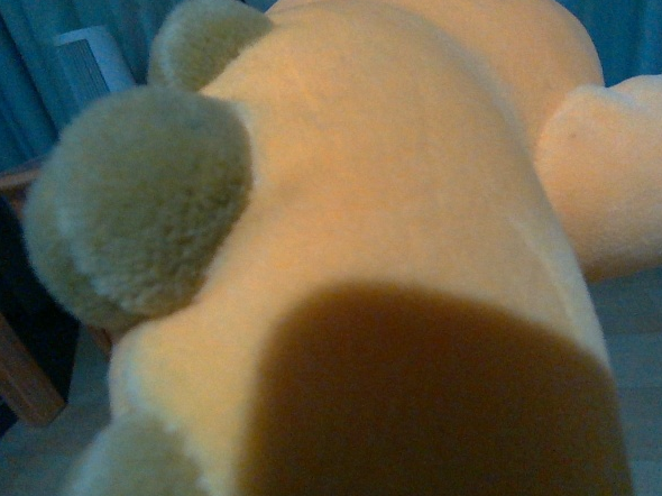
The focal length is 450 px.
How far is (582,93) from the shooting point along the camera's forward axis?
103mm

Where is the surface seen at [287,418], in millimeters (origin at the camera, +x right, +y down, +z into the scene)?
(-5, 20, 51)

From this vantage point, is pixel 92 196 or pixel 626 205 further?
pixel 626 205

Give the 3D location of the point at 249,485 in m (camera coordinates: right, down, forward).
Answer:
(-0.009, 0.027, 0.049)

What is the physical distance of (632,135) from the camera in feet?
0.313

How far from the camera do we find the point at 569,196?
9.6cm

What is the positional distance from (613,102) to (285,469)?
0.337 feet

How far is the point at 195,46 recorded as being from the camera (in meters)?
0.073

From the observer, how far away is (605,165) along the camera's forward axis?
3.73 inches

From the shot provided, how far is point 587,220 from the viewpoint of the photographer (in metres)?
0.097

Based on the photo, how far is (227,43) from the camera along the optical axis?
7.4 cm

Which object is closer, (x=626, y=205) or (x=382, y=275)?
(x=382, y=275)

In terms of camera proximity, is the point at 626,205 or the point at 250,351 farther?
the point at 626,205

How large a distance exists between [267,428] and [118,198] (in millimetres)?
31

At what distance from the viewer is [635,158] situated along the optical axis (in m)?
0.094

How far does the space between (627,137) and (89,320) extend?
0.108m

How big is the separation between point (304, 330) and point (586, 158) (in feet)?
0.255

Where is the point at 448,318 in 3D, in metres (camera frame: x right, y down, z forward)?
(0.015, 0.009, 0.056)

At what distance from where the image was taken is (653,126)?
0.315 ft

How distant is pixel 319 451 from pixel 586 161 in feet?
0.273
